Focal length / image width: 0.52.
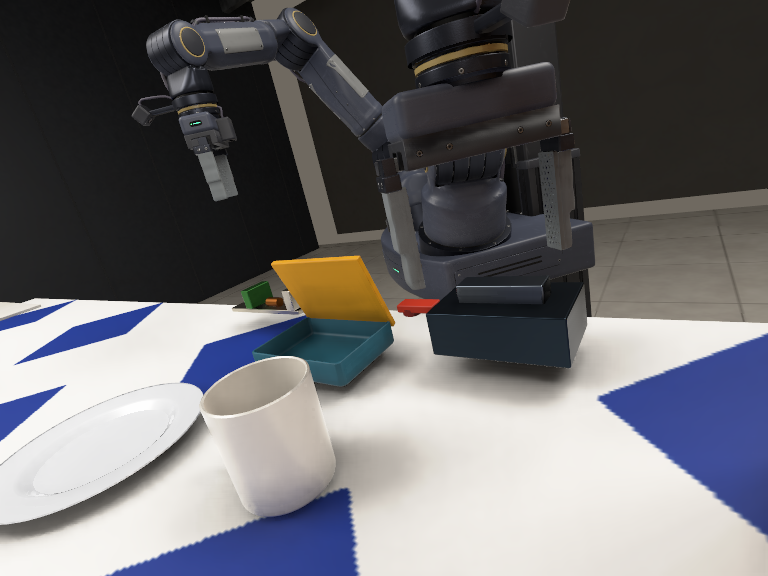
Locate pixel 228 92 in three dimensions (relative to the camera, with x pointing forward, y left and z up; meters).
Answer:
(4.757, 1.792, 2.253)

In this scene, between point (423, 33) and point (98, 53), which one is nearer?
point (423, 33)

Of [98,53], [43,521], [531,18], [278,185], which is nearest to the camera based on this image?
[531,18]

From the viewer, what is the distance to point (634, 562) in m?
0.229

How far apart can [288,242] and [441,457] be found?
5357mm

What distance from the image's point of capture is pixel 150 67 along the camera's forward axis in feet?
13.308

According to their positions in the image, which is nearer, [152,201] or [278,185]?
[152,201]

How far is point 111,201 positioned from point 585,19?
4.802 meters

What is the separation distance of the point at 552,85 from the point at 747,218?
12.745 feet

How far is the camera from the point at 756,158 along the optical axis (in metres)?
3.707

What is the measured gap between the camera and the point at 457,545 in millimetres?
262

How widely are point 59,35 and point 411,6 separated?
15.231 ft

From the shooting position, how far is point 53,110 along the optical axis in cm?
342.6

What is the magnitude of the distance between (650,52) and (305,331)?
4.709 metres

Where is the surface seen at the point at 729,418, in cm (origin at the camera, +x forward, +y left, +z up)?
(31.0, -25.9, -9.8)

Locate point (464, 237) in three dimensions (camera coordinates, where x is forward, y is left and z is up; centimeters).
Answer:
(65.2, -12.7, 8.0)

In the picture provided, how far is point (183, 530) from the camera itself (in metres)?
0.325

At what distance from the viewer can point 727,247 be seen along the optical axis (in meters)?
2.671

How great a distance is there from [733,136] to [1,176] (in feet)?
20.144

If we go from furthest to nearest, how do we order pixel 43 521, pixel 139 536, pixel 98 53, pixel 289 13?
pixel 98 53
pixel 289 13
pixel 43 521
pixel 139 536

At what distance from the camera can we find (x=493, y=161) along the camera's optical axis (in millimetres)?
594

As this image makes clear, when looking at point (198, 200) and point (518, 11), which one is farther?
point (198, 200)

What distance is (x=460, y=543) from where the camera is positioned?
0.861 feet
